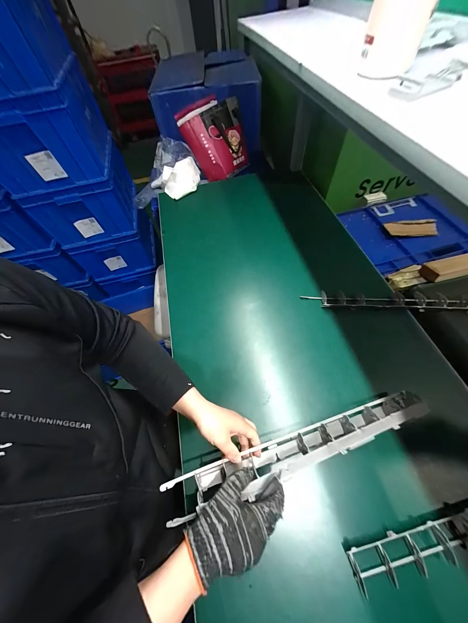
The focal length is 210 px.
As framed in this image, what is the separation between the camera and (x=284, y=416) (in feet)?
1.454

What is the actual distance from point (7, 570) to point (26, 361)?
0.453 feet

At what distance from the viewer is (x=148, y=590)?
0.234 m

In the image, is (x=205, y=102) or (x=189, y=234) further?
(x=205, y=102)

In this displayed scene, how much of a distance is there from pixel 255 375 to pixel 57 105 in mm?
1106

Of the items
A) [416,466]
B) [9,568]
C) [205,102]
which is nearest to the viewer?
[9,568]

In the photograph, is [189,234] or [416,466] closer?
[416,466]

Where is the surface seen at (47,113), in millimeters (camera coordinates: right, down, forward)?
(-650, -691, 741)

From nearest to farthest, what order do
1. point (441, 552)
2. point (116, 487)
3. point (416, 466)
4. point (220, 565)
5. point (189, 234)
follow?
point (116, 487), point (220, 565), point (441, 552), point (416, 466), point (189, 234)

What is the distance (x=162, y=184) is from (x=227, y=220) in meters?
0.405

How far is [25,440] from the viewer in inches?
6.33

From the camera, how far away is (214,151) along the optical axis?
2.804 ft

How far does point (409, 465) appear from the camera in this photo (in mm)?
400

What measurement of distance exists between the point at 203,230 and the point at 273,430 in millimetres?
626

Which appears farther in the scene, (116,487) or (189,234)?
(189,234)

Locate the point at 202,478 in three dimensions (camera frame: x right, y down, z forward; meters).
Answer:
(-0.053, 0.282, 0.358)

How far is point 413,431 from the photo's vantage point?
429 mm

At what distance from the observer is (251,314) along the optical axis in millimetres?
579

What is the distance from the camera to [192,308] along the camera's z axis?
59.5 cm

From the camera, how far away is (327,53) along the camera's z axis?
0.586 metres

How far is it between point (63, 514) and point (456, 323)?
0.767 meters

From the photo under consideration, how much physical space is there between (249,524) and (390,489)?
0.304 meters

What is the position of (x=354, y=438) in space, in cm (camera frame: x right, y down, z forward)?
(19.8, 20.9, 35.0)
